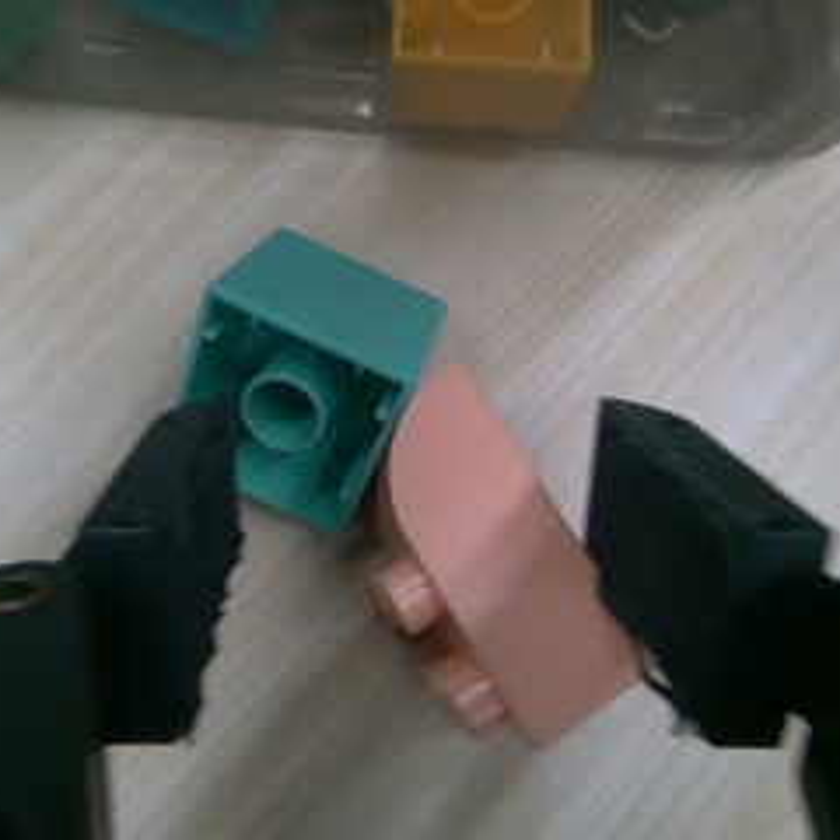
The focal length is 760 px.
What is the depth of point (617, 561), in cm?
9.0
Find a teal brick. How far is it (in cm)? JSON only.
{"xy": [316, 397], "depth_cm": 10.3}
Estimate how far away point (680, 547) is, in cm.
7.8
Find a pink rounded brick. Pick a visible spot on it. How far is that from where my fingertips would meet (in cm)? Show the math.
Where the fingertips would meet: pixel (414, 471), depth: about 11.4 cm
Pink rounded brick: pixel (502, 579), depth: about 9.2 cm
Ahead = object depth - fingertip depth = 9.2 - 11.4 = -2.2 cm
Right of the fingertips: about 0.9 cm
Down from the fingertips: about 1.2 cm
Straight-line distance = sqrt(ahead^2 + right^2 + down^2) = sqrt((-2.2)^2 + 0.9^2 + 1.2^2) = 2.7 cm
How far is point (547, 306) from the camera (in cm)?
14.0
